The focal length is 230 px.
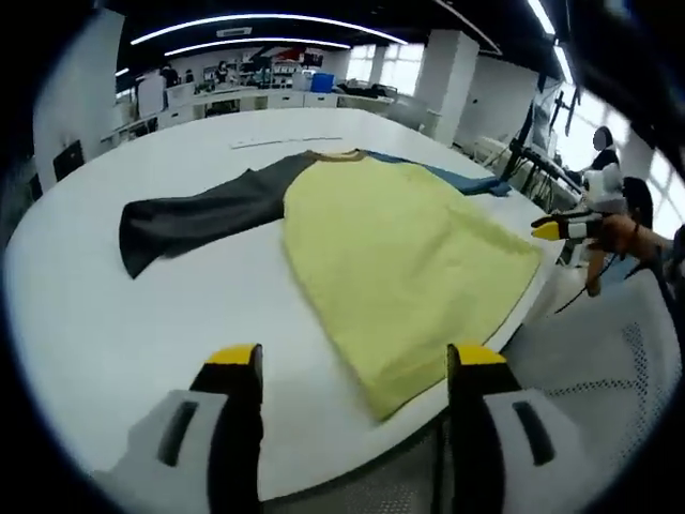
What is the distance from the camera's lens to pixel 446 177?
1.495 ft

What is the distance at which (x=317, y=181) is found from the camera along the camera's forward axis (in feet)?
1.131

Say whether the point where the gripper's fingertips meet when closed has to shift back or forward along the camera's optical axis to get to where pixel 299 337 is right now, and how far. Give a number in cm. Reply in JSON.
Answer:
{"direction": "forward", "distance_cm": 3.6}

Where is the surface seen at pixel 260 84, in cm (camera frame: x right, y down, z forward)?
(-218.1, -400.1, 393.8)

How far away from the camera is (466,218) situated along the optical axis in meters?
0.325

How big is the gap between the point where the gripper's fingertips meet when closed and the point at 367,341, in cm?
4.7

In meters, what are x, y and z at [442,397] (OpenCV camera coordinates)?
(0.068, 0.109, 0.134)

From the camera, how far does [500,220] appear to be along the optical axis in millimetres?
370

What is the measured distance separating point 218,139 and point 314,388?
2.084 ft

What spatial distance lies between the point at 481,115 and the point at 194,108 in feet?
16.312

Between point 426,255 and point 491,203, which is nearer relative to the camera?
point 426,255

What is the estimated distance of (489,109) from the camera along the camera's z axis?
131.02 inches

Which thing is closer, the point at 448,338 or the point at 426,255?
the point at 448,338

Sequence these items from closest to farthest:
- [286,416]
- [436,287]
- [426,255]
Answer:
1. [286,416]
2. [436,287]
3. [426,255]

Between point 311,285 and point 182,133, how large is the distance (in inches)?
32.51

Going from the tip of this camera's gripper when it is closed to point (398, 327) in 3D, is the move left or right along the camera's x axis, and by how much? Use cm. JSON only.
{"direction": "right", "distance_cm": 4.1}

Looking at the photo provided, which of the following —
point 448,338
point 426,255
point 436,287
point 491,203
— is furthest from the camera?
point 491,203

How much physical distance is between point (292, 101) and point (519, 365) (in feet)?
8.493

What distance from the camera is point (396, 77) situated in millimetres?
4181

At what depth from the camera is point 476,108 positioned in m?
3.555

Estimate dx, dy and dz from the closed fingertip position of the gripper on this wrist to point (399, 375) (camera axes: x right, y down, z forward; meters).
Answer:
(0.037, 0.039, 0.020)

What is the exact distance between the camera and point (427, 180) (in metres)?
0.400

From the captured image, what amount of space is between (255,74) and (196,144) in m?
5.464

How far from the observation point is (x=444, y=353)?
161mm

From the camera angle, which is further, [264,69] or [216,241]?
[264,69]

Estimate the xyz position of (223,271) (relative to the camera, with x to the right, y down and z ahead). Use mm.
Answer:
(-125, 18, 192)

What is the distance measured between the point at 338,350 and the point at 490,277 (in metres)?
0.201
